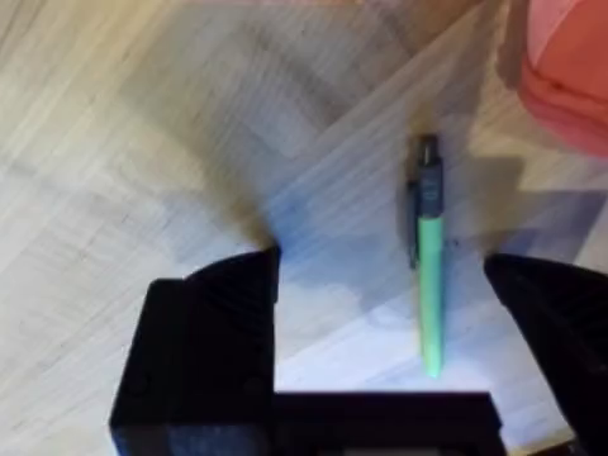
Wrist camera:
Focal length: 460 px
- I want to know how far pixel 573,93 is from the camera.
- Roughly 12.6 cm
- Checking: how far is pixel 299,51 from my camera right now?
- Roughly 15.1 cm
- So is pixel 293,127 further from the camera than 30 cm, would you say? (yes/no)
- No
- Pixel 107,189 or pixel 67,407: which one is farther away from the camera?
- Pixel 67,407
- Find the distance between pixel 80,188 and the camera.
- Roughly 17.7 cm
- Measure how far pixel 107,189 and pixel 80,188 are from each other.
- Roughly 1.0 cm
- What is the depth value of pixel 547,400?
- Roughly 28.5 cm
